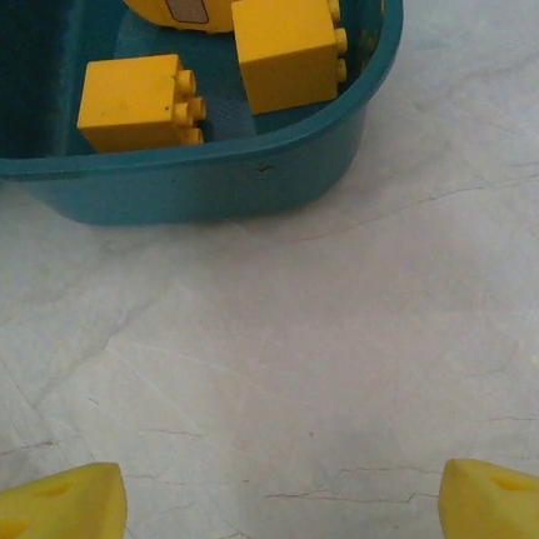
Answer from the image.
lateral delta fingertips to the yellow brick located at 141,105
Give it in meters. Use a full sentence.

The left-right offset of the yellow brick located at 141,105 with respect to the end effector is 0.053m to the left.

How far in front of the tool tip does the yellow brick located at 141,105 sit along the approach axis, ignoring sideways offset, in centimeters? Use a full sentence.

Looking down the gripper's axis, the fingertips are behind the yellow brick located at 141,105 by 13.5cm.

